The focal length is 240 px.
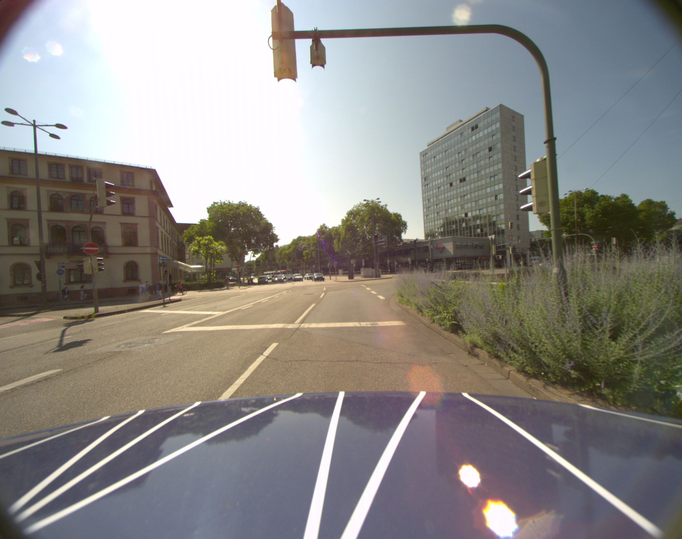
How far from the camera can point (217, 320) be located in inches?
348

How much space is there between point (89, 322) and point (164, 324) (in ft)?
17.9

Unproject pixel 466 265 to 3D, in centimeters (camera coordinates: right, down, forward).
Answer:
(3334, -183, 6439)

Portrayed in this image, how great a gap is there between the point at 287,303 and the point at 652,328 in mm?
12021

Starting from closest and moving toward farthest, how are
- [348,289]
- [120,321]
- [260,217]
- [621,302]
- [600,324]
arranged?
[600,324], [621,302], [120,321], [348,289], [260,217]

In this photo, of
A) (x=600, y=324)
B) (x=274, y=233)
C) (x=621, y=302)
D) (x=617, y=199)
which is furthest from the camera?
(x=617, y=199)

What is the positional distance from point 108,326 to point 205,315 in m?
3.44

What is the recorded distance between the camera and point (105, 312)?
1369 cm

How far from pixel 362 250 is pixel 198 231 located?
41.8 metres

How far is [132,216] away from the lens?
95.9 ft

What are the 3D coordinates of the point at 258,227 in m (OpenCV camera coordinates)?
(-19.00, -9.99, 54.10)

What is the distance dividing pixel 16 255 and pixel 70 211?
6314 millimetres

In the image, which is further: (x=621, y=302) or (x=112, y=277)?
(x=112, y=277)

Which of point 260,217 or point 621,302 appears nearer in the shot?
point 621,302

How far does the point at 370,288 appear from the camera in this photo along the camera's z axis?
20735 millimetres

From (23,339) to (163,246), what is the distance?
106 ft

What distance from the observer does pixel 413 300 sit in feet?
26.7

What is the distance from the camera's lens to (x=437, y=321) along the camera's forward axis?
6.17 m

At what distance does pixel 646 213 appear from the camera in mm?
71546

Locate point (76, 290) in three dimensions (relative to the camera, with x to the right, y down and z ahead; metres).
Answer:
(-29.63, 2.06, 26.71)

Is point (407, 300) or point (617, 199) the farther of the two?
point (617, 199)

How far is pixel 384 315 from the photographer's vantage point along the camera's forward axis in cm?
871

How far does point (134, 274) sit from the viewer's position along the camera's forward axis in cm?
2993
